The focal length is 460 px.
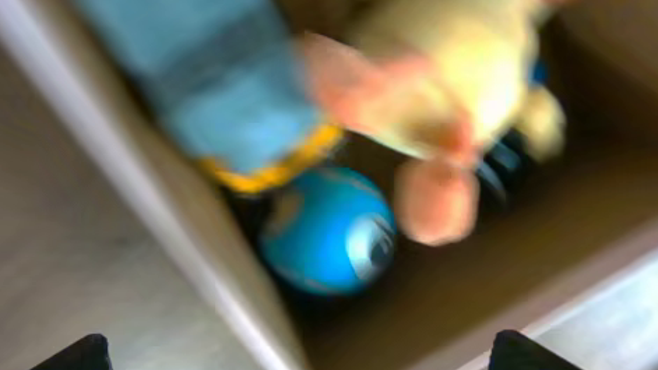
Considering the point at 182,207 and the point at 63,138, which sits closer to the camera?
the point at 182,207

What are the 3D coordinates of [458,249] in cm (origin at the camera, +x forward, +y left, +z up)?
(21.1, -5.9, -3.0)

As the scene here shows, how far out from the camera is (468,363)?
0.159 m

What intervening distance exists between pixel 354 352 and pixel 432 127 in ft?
0.319

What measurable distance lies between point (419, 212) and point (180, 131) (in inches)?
3.17

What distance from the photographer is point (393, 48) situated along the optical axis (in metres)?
0.146

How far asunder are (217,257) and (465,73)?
9.8cm

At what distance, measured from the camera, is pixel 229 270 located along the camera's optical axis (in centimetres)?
14.5

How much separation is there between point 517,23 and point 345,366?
0.143 m

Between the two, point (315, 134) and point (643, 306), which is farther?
point (643, 306)

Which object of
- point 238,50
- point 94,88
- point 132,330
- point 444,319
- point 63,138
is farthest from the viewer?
point 132,330

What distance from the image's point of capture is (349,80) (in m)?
0.134

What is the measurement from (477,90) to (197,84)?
3.51 inches

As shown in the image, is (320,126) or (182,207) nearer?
(182,207)

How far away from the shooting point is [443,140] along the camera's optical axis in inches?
5.92

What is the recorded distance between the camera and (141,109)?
148mm

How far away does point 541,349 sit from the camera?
8.2 centimetres

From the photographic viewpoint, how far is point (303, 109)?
150mm

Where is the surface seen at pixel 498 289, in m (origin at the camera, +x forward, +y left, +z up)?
(0.177, -0.065, -0.041)

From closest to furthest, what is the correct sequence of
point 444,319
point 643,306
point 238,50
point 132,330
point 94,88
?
point 94,88 < point 238,50 < point 444,319 < point 132,330 < point 643,306

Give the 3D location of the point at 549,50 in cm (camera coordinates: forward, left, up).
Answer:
(23.3, -11.0, 6.7)

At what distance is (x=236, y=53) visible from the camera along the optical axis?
0.468 feet

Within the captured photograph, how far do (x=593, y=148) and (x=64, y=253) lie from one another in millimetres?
266
